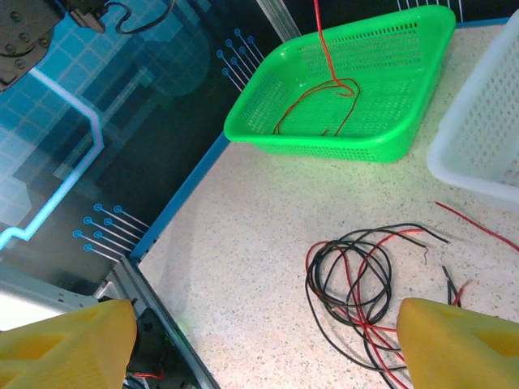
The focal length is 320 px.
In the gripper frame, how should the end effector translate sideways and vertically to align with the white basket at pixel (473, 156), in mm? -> 239 to the right and 43 down
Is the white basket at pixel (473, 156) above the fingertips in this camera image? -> yes
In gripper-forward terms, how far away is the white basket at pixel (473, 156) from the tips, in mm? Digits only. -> 274
